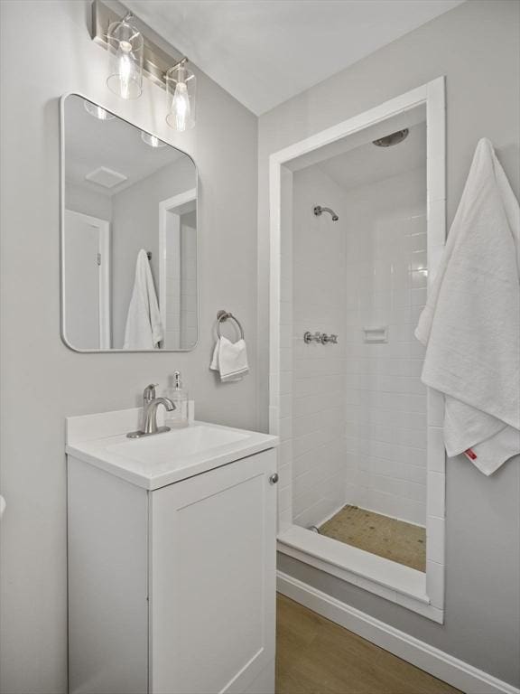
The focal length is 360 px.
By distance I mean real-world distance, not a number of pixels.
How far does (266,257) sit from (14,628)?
1.78 metres

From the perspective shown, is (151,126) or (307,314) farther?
(307,314)

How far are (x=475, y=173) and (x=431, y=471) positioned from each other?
109 cm

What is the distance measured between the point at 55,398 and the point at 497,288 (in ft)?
4.92

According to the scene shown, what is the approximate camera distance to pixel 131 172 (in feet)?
4.62

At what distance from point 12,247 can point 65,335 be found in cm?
30

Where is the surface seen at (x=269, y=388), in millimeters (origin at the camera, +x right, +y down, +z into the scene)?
(52, 224, 1974)

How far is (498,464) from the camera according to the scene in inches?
48.6

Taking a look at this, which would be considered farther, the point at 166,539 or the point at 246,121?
the point at 246,121

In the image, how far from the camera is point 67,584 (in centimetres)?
120

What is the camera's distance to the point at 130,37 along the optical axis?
1.28 m

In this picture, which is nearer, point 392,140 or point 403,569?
point 403,569

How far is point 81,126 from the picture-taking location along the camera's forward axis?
1.25 meters

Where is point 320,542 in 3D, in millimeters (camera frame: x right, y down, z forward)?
(299, 974, 1807)

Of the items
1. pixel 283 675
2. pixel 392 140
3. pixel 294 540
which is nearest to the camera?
pixel 283 675

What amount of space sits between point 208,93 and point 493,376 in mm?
1753

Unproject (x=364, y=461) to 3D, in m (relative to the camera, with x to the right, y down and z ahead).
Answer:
(0.79, 0.87, 2.76)

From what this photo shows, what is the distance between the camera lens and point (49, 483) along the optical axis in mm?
1159

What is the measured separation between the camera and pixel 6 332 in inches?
42.2

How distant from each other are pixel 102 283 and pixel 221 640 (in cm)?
121

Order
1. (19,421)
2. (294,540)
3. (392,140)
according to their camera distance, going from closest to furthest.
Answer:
(19,421) → (294,540) → (392,140)

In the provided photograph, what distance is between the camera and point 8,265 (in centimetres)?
108

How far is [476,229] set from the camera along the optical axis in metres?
1.24
